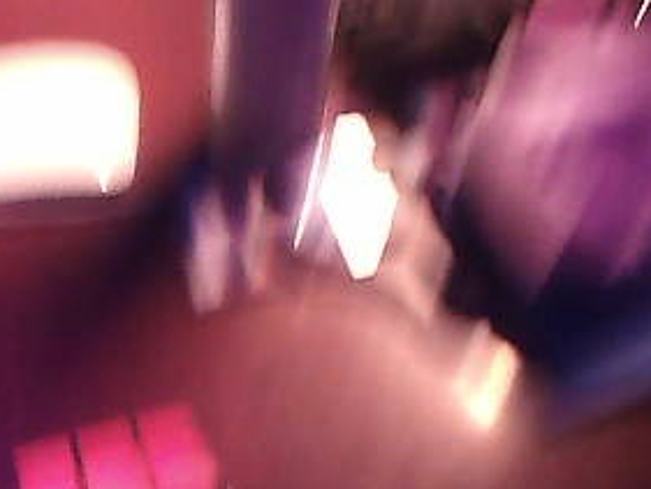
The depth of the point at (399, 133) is 623 millimetres.
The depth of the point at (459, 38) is 648 millimetres.
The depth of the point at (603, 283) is 537 millimetres.
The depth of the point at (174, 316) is 545 millimetres.
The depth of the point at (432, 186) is 598 millimetres.
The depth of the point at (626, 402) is 528 millimetres.
